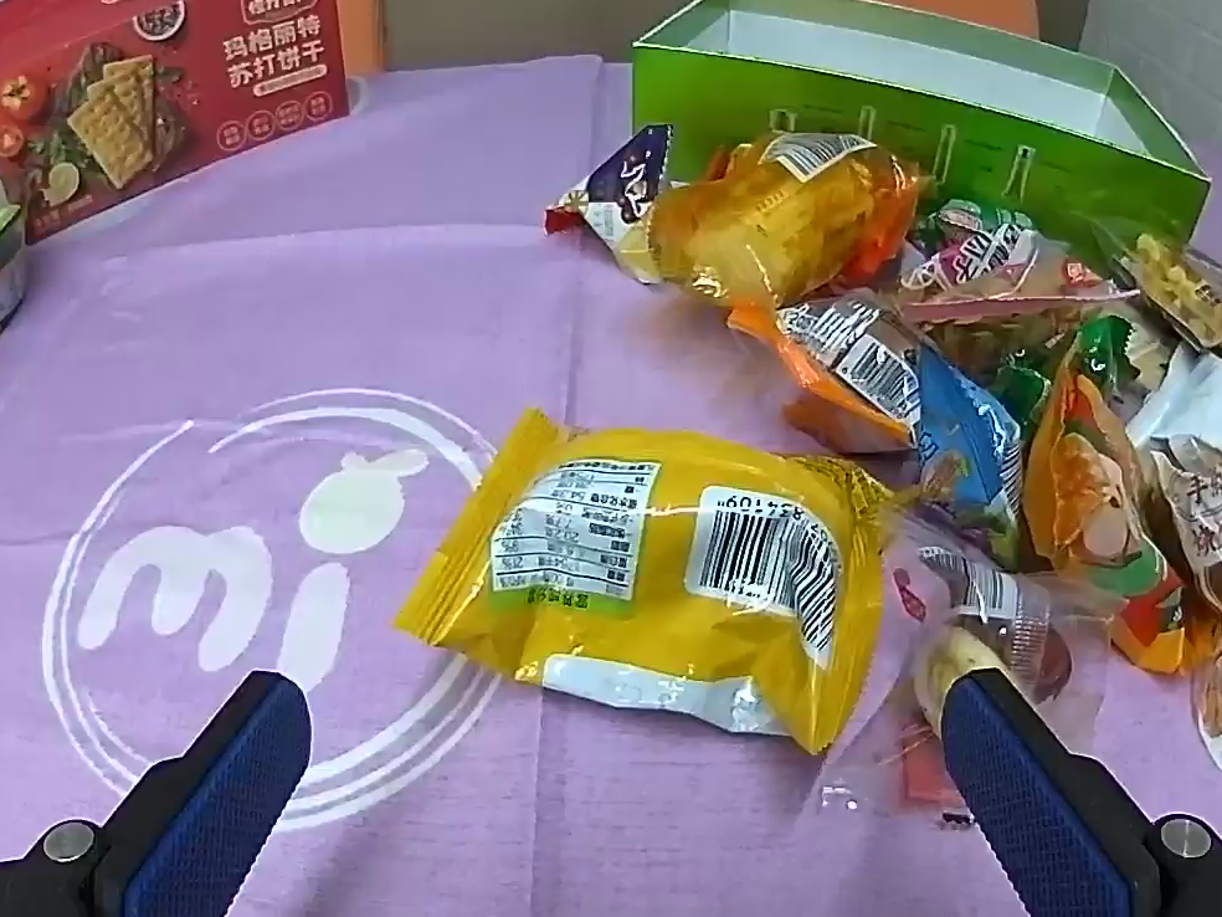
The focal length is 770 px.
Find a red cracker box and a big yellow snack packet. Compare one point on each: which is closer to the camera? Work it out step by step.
Red cracker box: at (152, 67), depth ~ 33.5 cm
Big yellow snack packet: at (661, 564), depth ~ 15.4 cm
Compare the depths: 15.4 < 33.5
Closer to the camera: big yellow snack packet
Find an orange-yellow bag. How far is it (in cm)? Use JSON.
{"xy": [773, 216], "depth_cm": 21.9}
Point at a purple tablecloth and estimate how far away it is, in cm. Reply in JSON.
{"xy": [375, 278], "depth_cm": 29.4}
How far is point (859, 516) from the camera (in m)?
0.18
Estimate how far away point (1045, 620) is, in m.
0.14
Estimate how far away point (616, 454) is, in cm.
16.6
